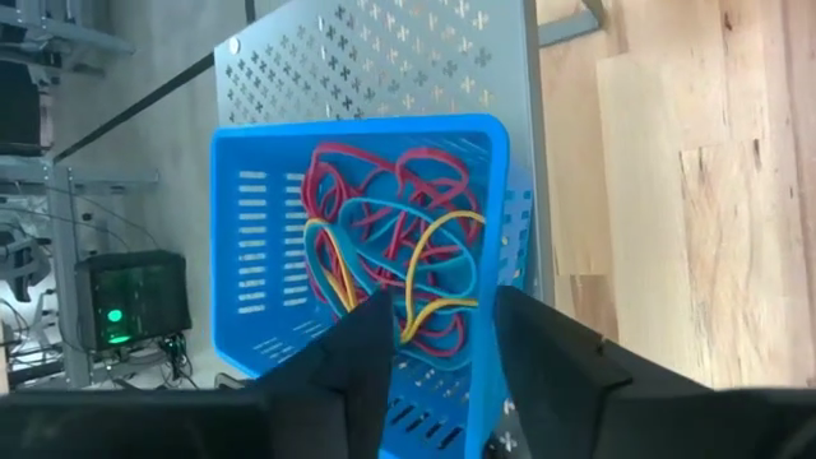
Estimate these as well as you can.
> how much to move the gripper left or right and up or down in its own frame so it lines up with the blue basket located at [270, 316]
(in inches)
left by 3.3 inches, down by 2.4 inches
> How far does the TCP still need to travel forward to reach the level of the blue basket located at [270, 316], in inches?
3.7 inches
